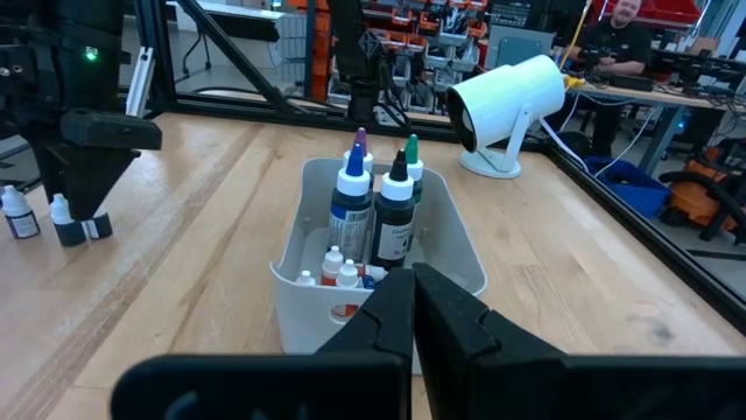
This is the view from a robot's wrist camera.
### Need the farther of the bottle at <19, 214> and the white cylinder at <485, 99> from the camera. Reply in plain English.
It would be the white cylinder.

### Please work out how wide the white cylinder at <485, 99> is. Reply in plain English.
3 in, roughly.

